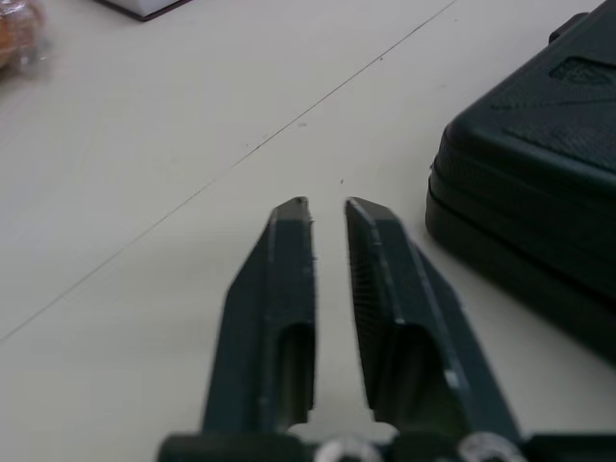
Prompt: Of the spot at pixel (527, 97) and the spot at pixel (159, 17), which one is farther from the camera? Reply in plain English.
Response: the spot at pixel (159, 17)

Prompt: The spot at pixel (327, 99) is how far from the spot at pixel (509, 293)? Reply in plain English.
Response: Estimated: 0.160 meters.

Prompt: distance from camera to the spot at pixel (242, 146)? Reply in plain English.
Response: Approximately 0.221 meters.

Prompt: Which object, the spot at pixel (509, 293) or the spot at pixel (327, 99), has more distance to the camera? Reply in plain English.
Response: The spot at pixel (327, 99), it's more distant.

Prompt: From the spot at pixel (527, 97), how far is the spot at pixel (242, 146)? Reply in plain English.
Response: It's about 0.145 meters.

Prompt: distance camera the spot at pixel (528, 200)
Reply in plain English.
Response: Somewhere near 0.127 meters.

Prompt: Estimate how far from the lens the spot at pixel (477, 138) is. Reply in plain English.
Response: Close to 0.134 meters.

